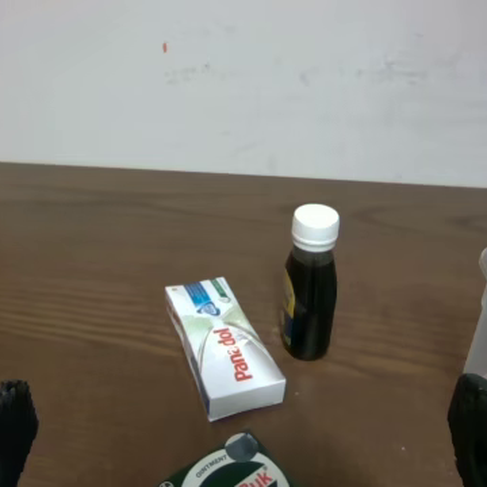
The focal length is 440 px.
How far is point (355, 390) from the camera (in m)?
0.301
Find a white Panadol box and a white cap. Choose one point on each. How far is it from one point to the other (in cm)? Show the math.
White Panadol box: pixel (238, 378), depth ≈ 27.3 cm
White cap: pixel (317, 217), depth ≈ 27.7 cm
Difference across the image ≈ 11.2 cm
Depth difference = 27.7 − 27.3 = 0.4 cm
Total distance = √(difference across the image² + depth difference²) = √(11.2² + 0.4²) = 11.2 cm
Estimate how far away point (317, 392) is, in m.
0.299
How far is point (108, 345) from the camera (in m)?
0.336
